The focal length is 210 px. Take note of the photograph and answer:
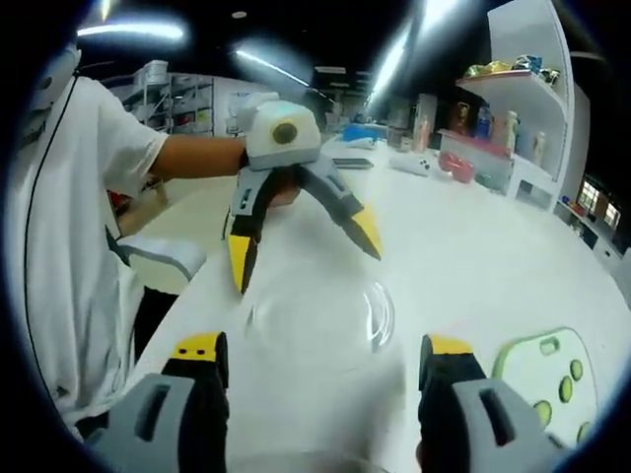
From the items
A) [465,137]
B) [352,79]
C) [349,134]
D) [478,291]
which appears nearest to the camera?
[478,291]

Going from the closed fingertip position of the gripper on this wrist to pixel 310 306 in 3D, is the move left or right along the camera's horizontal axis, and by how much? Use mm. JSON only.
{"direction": "left", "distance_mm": 24}

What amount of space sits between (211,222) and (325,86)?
222.28 inches

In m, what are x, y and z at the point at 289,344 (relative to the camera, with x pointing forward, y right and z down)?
(0.131, -0.026, 0.076)

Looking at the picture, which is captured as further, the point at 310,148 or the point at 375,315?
the point at 310,148

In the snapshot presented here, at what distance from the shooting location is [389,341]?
135 millimetres

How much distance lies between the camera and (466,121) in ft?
2.714

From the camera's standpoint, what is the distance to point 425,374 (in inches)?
2.79

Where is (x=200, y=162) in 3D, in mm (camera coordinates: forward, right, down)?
(249, -184, -110)

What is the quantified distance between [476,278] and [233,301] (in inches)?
10.07

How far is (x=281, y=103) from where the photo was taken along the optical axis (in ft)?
0.548

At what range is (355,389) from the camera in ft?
0.342

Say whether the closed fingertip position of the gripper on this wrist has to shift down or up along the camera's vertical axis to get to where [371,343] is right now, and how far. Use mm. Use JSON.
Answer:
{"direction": "down", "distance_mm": 22}

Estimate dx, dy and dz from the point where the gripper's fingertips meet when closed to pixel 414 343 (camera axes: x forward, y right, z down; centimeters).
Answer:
(0.5, 5.6, 2.5)

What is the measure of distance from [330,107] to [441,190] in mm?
6411

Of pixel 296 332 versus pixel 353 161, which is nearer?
pixel 296 332

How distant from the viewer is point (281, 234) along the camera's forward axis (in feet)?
0.811

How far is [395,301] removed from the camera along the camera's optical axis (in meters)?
0.169

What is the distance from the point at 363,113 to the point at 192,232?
5.945 meters

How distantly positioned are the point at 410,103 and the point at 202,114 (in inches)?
225.94

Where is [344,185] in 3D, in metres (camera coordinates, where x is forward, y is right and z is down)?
(0.207, 0.019, -0.053)

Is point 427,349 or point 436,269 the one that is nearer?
point 427,349

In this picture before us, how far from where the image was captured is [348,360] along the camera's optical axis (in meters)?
0.123

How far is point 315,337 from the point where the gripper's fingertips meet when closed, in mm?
28

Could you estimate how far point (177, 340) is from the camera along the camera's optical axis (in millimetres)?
115

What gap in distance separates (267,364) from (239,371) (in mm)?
21

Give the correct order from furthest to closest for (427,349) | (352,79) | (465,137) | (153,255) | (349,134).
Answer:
(352,79), (349,134), (465,137), (153,255), (427,349)
